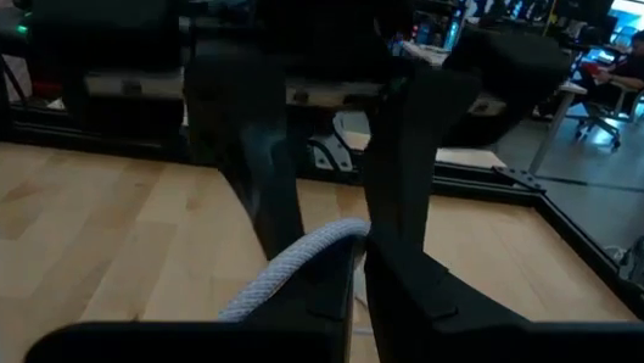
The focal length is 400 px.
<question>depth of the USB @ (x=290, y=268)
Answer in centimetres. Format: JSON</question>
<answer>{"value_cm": 7.7}</answer>
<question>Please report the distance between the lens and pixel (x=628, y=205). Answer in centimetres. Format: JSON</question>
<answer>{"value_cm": 287.4}</answer>
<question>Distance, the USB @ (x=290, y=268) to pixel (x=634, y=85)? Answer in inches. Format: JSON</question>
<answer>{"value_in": 189.9}</answer>
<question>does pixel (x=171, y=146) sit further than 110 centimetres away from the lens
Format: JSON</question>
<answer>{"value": false}</answer>
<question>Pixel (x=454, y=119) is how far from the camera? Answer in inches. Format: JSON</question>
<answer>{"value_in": 5.6}</answer>
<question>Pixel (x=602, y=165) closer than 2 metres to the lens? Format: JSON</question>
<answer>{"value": false}</answer>
